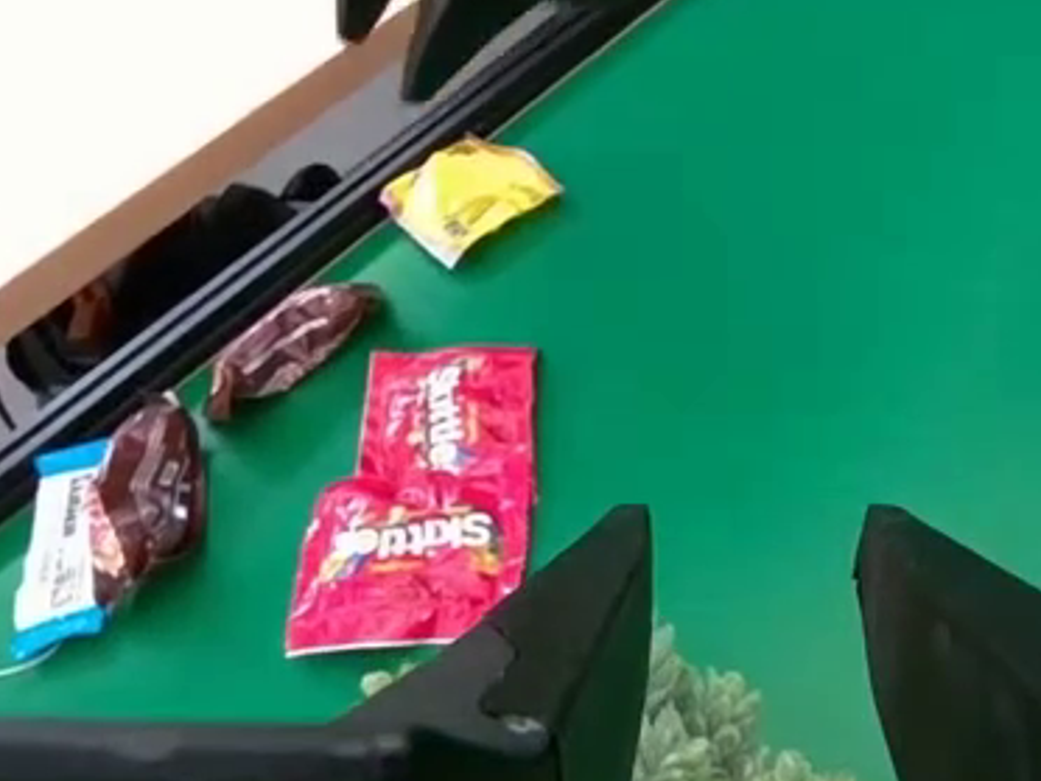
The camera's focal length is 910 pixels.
What's the grasp width for the red packet at (418, 538)? Answer in inches. A rough figure will do.
Answer:
3 in
In this picture, how far from the camera is the red packet at (418, 538)? Answer in inches. A rough figure will do.
Answer:
13 in
What width must the gripper clear to close on the yellow packet at (479, 183)? Answer in inches. A rough figure will do.
Answer:
3 in
Give me the direct distance from the yellow packet at (479, 183) to the red packet at (418, 538). Answer in inches. A rough figure will do.
Answer:
8 in
